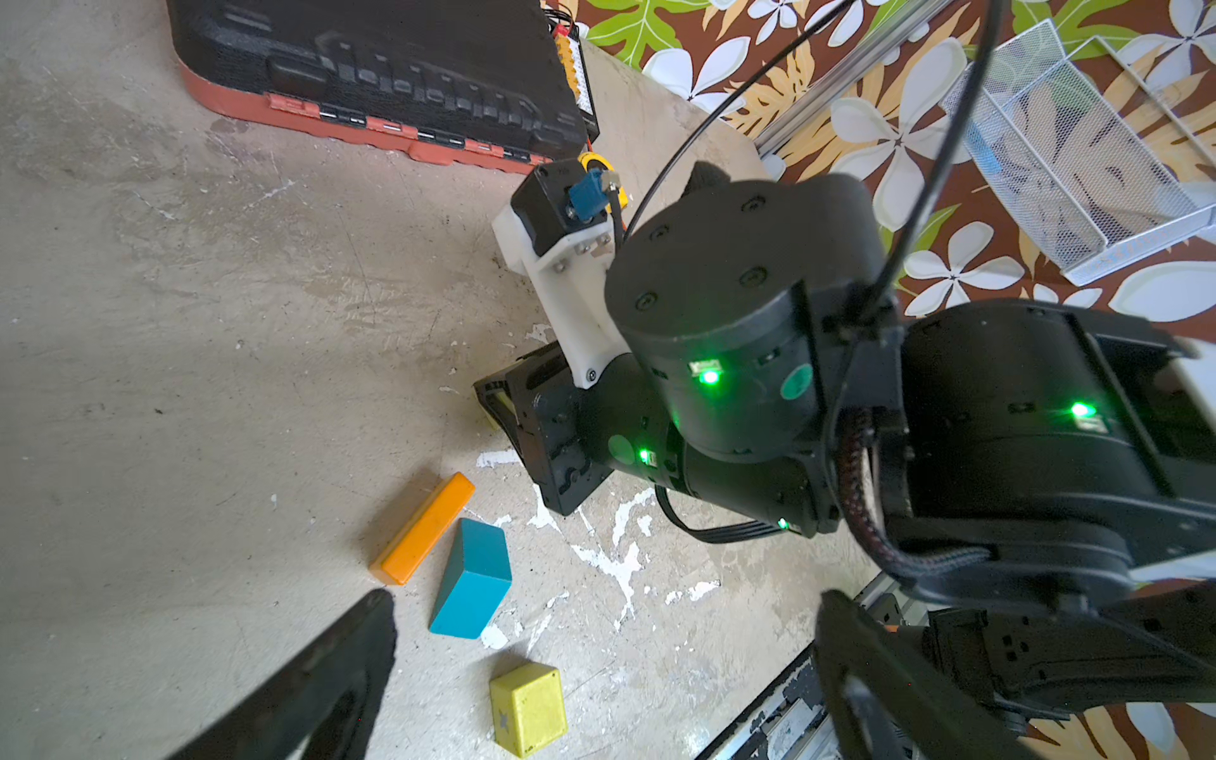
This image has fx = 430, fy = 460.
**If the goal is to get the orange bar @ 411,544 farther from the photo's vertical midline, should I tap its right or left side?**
Right

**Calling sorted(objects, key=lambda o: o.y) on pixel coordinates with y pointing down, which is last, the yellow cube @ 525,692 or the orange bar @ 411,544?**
The yellow cube

